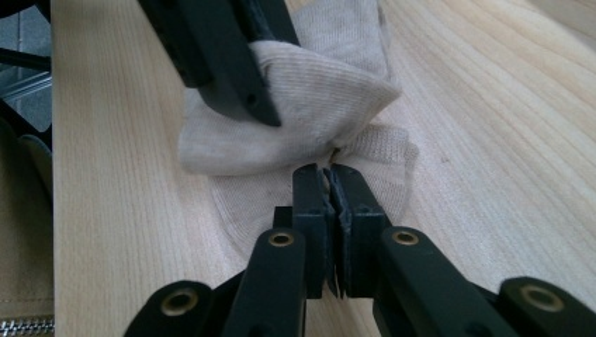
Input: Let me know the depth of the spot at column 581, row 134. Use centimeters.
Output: 11.4
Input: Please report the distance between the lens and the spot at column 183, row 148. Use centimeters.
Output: 10.2
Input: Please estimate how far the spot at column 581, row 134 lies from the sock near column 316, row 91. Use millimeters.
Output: 110
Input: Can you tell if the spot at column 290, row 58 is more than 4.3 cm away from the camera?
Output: yes
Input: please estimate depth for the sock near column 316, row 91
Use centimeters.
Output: 7.5
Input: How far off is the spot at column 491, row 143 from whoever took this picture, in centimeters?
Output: 11.8
